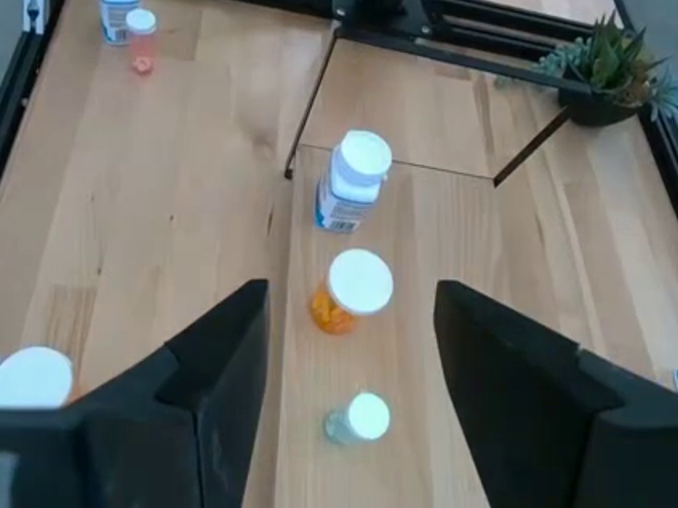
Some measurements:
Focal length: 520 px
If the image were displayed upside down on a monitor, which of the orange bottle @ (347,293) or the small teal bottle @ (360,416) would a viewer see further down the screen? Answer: the orange bottle
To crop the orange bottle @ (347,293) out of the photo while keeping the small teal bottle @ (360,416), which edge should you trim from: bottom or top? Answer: top
